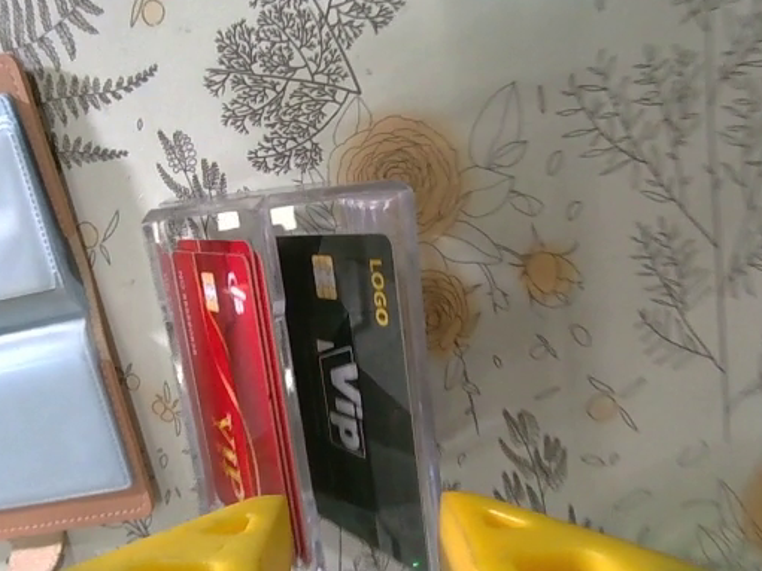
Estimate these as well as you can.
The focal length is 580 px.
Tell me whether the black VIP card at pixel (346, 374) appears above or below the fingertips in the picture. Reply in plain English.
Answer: The black VIP card at pixel (346, 374) appears above the fingertips in the picture.
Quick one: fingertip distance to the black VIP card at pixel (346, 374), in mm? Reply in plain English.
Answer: The black VIP card at pixel (346, 374) sits 57 mm from the gripper's fingertips.
